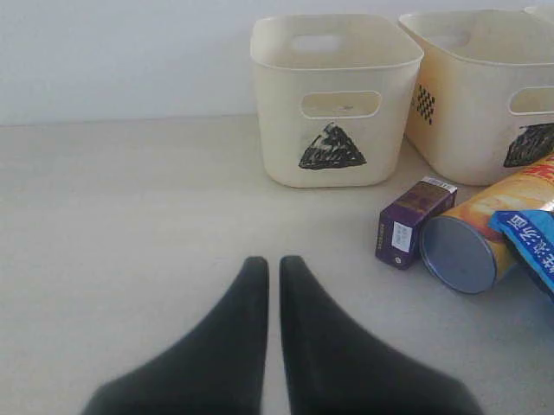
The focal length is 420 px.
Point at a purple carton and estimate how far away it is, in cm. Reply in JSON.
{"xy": [411, 221], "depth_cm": 35.6}
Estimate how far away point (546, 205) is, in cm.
36.0
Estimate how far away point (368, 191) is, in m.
0.488
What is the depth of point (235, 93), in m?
0.662
